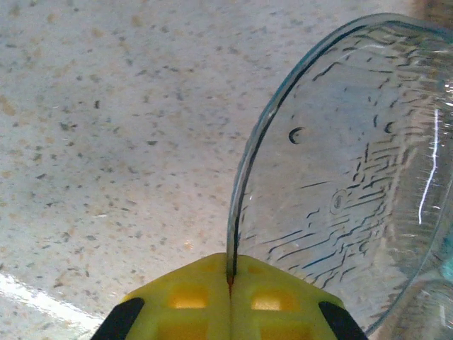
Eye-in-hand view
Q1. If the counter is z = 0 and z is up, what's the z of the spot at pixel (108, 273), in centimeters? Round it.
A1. 0

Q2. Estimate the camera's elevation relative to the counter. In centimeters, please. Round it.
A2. 13

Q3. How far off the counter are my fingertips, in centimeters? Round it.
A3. 6

